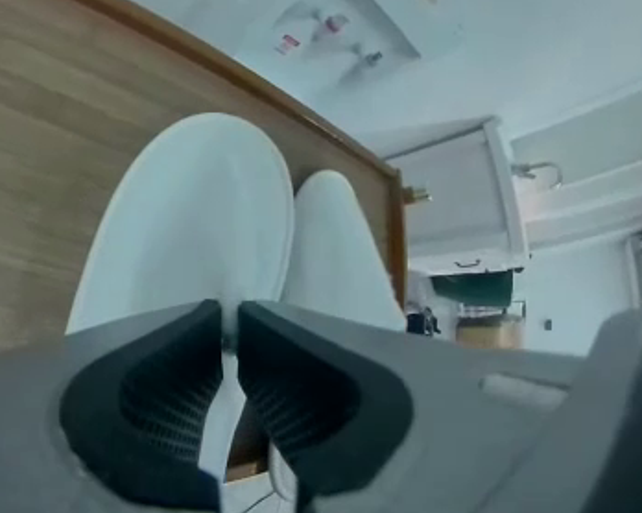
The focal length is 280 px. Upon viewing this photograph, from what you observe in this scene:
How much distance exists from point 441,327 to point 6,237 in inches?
123.14

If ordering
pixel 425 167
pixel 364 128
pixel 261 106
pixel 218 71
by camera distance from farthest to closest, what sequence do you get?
pixel 425 167, pixel 364 128, pixel 261 106, pixel 218 71

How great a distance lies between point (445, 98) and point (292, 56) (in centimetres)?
72.2

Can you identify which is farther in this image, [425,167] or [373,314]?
[425,167]

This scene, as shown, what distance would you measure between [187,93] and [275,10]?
0.966 ft

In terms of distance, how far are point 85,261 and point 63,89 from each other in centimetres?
10.1

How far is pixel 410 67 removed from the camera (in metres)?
0.448

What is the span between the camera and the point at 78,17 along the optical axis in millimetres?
81

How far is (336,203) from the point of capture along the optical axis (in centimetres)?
23.5

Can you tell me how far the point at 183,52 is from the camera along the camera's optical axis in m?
0.140

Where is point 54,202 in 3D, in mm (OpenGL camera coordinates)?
(-134, 19, -99)

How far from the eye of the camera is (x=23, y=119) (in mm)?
76

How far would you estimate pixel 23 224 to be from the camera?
8.8 centimetres

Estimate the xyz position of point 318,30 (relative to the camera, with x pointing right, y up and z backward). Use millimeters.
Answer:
(19, 334, -339)

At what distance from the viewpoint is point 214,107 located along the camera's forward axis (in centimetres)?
16.9

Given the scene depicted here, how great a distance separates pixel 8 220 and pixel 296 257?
0.184 meters

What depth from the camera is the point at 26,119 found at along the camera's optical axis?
0.254 feet

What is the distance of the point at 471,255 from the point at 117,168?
4.356 feet

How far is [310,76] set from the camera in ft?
1.584

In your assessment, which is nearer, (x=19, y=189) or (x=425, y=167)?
(x=19, y=189)

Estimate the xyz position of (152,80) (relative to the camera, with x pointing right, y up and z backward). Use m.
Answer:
(-0.104, 0.110, -0.129)

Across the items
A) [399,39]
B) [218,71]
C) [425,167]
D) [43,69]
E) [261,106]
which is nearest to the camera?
[43,69]

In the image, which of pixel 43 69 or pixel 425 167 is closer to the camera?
pixel 43 69
